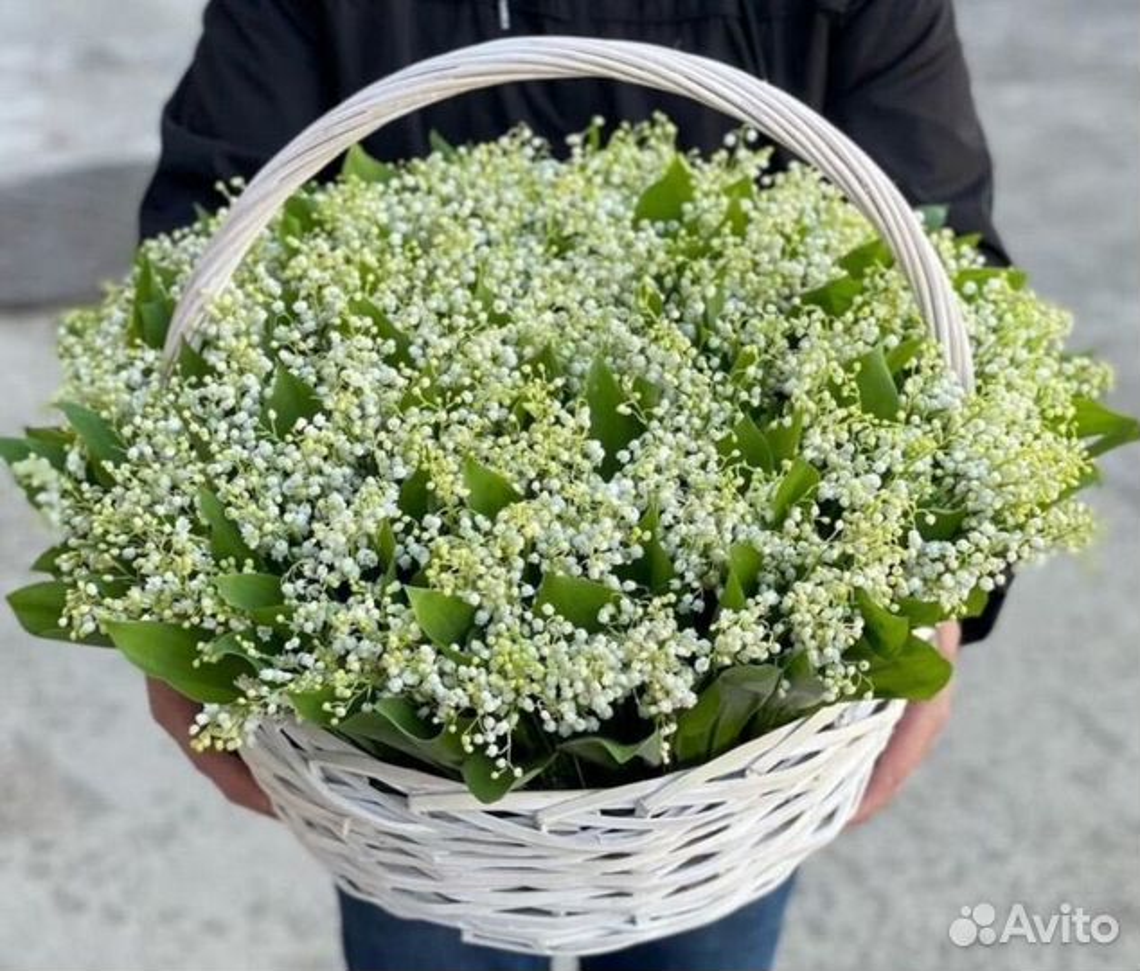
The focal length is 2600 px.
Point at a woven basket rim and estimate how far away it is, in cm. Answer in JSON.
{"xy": [561, 795], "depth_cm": 129.8}
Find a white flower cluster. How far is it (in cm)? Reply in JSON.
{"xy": [556, 443], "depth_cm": 130.3}
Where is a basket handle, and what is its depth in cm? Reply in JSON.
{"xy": [581, 65], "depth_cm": 134.2}
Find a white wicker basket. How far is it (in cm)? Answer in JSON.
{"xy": [614, 828], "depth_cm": 130.6}
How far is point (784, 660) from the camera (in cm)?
127.8
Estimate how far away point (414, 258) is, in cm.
147.8
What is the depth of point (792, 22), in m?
1.66
